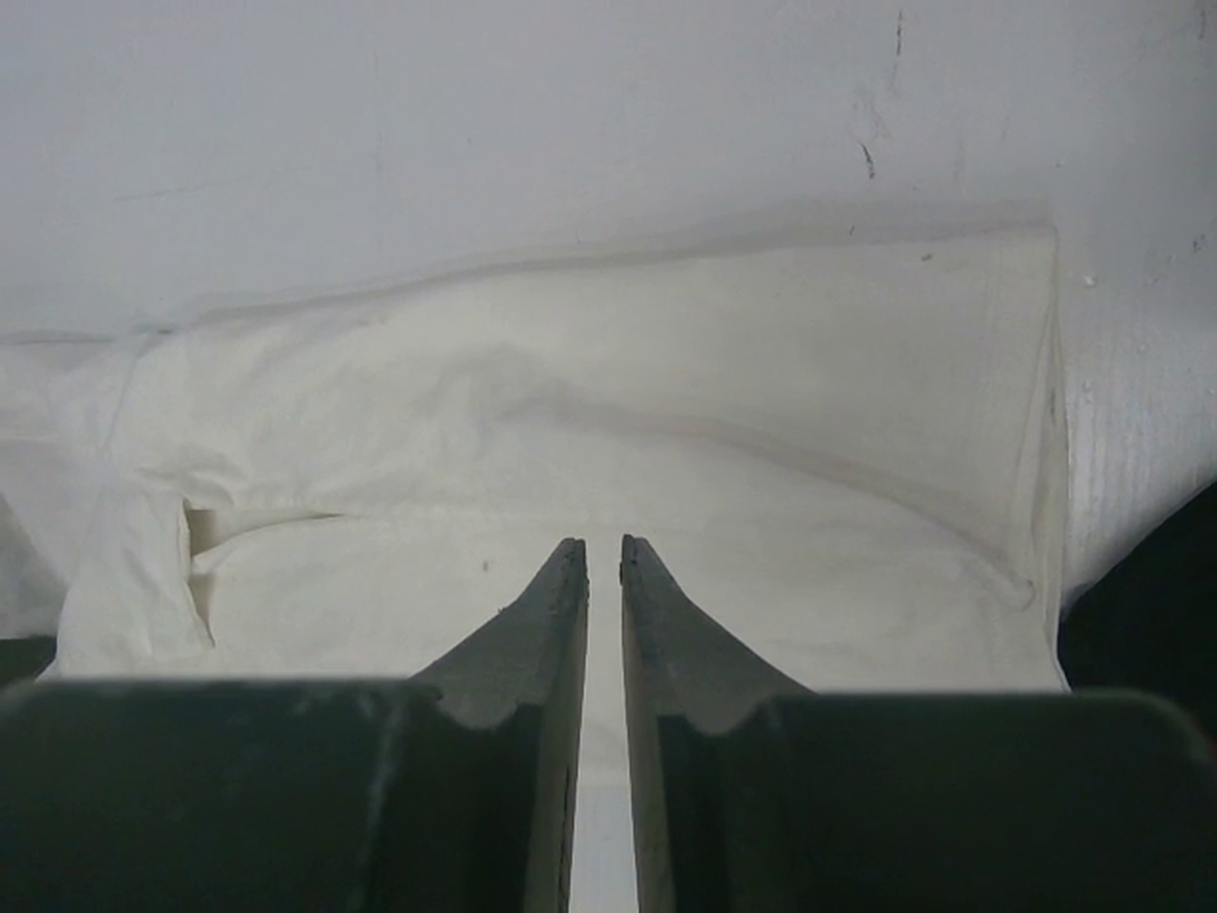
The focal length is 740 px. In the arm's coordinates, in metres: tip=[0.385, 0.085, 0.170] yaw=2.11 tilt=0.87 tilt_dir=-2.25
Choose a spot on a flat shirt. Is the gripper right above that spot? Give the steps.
Flat shirt: pixel (628, 400)
Where the gripper would land: (751, 485)
Offset right in the image ≈ -0.051 m
Offset up in the image ≈ 0.032 m
Image right, in the arm's axes = (cos(yaw), sin(yaw)) = (cos(2.11), sin(2.11)) = (-0.513, 0.858)
Image up, in the arm's axes = (-sin(yaw), cos(yaw)) = (-0.858, -0.513)
Move = offset right × image right + offset up × image up = -0.051 × (-0.513, 0.858) + 0.032 × (-0.858, -0.513) = (-0.001, -0.060) m
Goal = tip + move = (0.385, 0.085) + (-0.001, -0.060) = (0.384, 0.025) m
Length of the move = √((-0.001)² + (-0.060)²) = 0.060 m
Lined up (within 0.02 m)? 0.060 ≥ 0.02, so no
